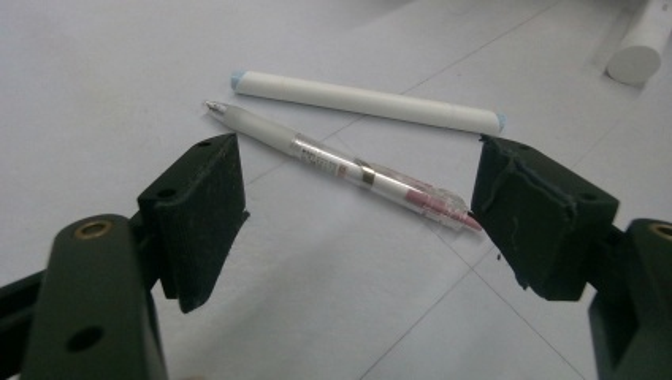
Input: Estimate the real-world distance between the white stick at x=368, y=102 and the cylinder at x=639, y=48. Answer in a sentence.
Output: It's about 16.7 cm.
Input: The point at x=436, y=144 or the point at x=637, y=257: which one is nearer the camera? Tell me briefly.
Output: The point at x=637, y=257, it seems.
Input: Which would the camera see as farther away: the point at x=417, y=149 or the point at x=102, y=227? Answer in a sentence.
Output: The point at x=417, y=149 is farther.
